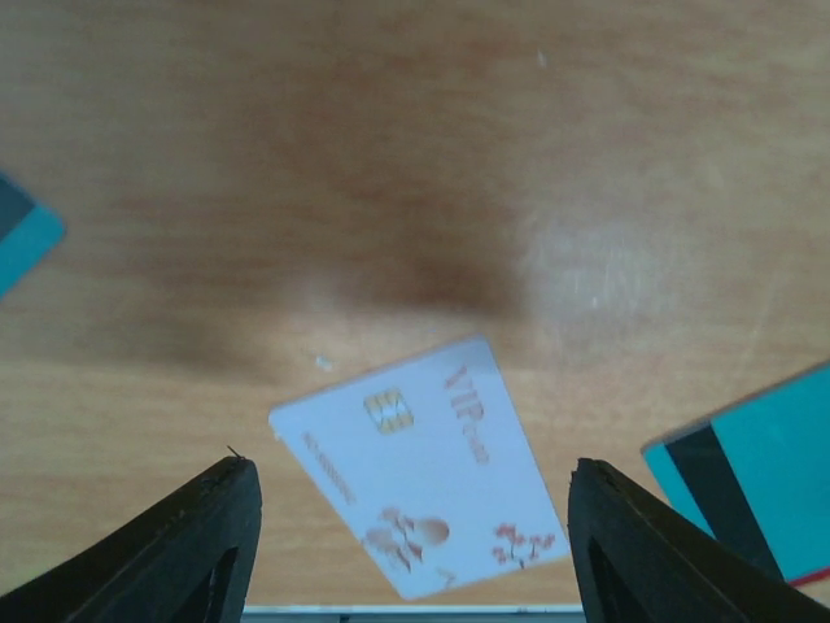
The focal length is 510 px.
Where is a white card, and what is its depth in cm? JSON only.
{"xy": [416, 451], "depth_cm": 12.6}
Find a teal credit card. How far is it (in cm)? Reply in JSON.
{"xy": [33, 227], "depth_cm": 9.3}
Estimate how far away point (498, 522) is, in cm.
14.2
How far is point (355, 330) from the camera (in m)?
0.108
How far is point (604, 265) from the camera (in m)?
0.103
